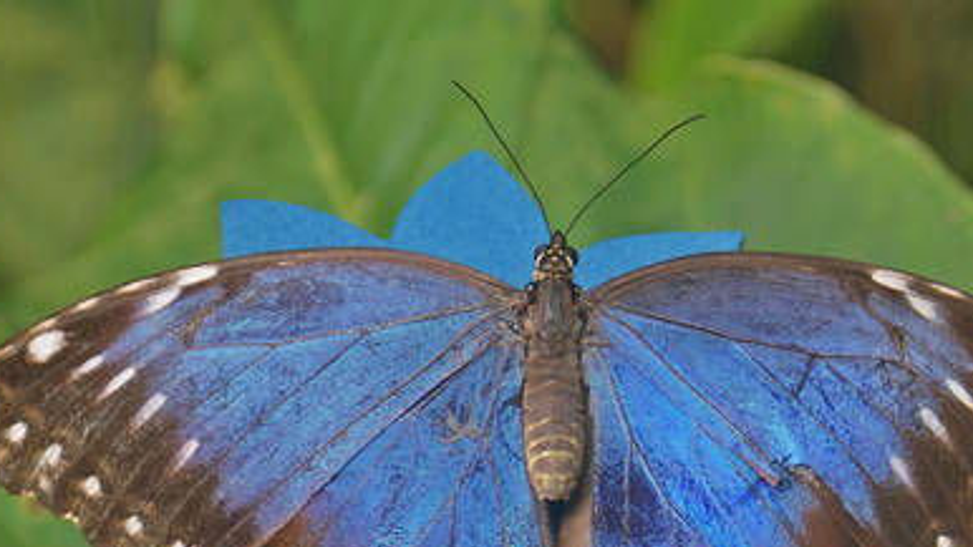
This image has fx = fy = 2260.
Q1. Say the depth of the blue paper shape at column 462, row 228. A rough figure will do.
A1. About 23cm

